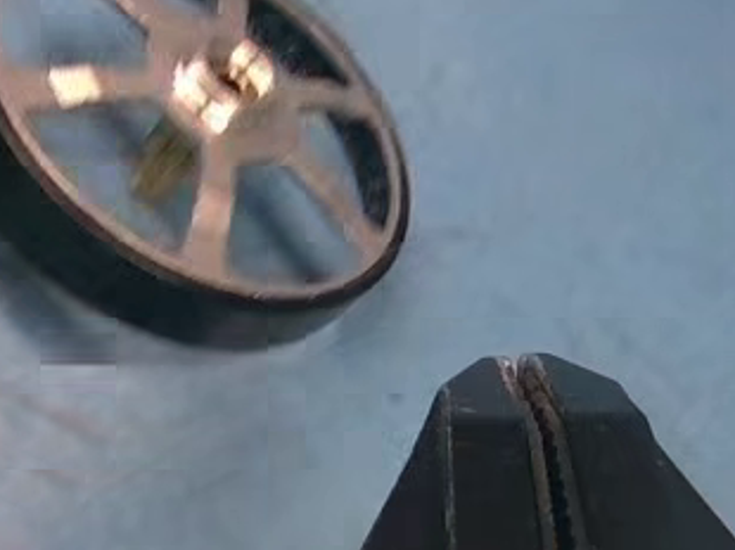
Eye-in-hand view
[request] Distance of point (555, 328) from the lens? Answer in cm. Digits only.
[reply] 21.4
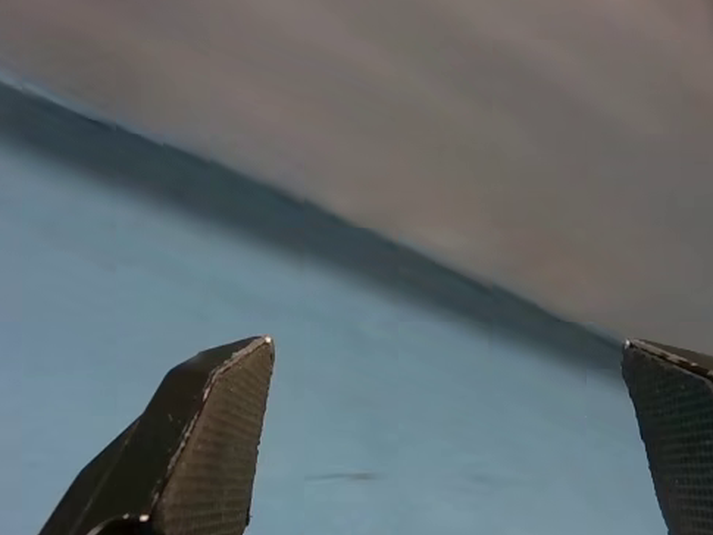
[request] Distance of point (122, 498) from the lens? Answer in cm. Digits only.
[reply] 6.2
